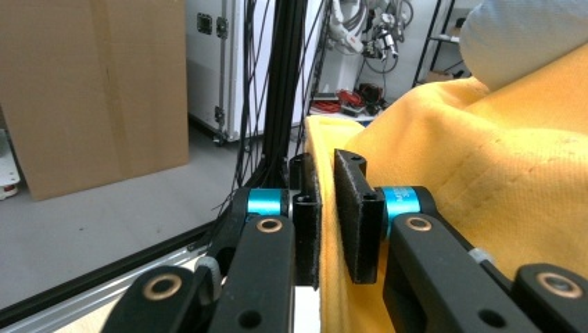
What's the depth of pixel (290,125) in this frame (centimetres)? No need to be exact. about 120 centimetres
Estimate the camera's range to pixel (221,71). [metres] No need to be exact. about 1.71 metres
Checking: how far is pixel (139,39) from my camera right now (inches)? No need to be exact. about 51 inches
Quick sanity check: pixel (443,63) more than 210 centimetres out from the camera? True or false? true
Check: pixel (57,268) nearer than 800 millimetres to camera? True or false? false
